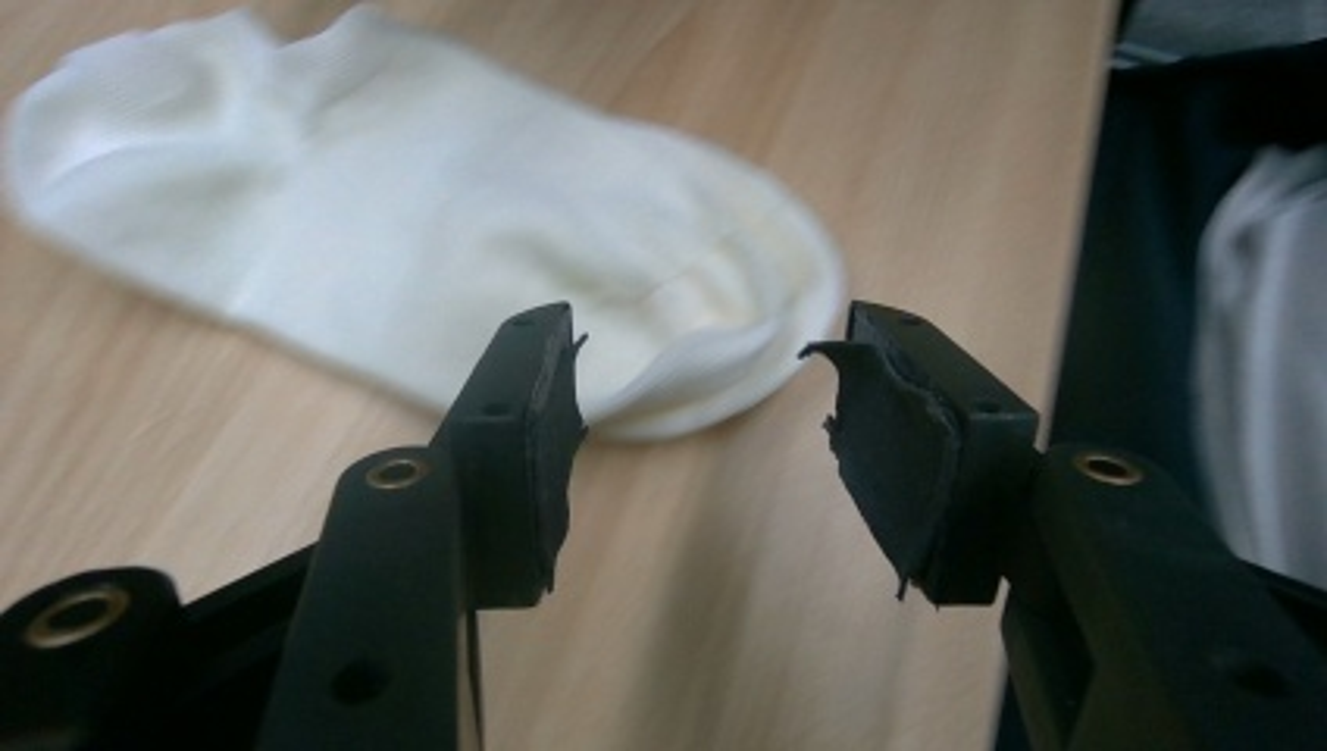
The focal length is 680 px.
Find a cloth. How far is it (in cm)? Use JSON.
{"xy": [333, 186], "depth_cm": 17.9}
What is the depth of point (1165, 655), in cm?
4.6
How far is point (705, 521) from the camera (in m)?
0.146
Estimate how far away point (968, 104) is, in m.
0.194
